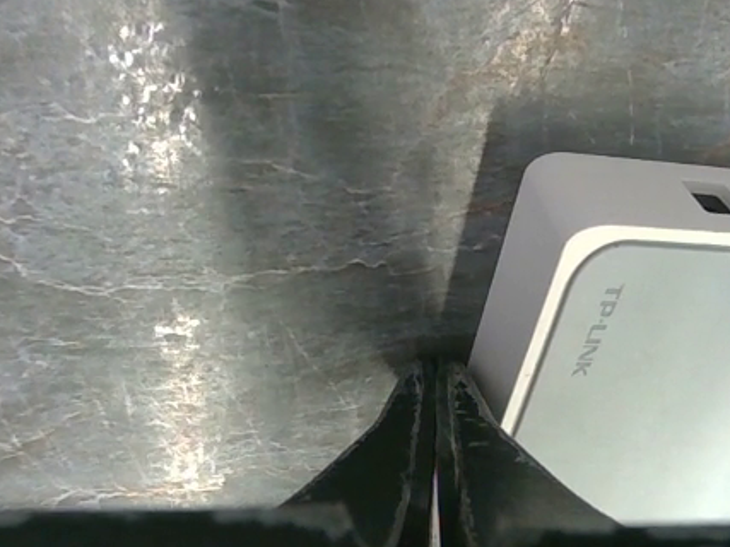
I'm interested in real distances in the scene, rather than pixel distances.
Measured point to point, the point at (435, 414) and the point at (599, 171) are 2 inches apart.
The distance between the camera and the point at (224, 65) comes out to 4 inches.
From the point at (86, 493) to the point at (224, 65) it is 4 inches.
As far as I can tell, the point at (599, 171) is 5 inches from the camera.
The camera's distance to the point at (86, 493) is greater than its distance to the point at (612, 436) by 1 inch.
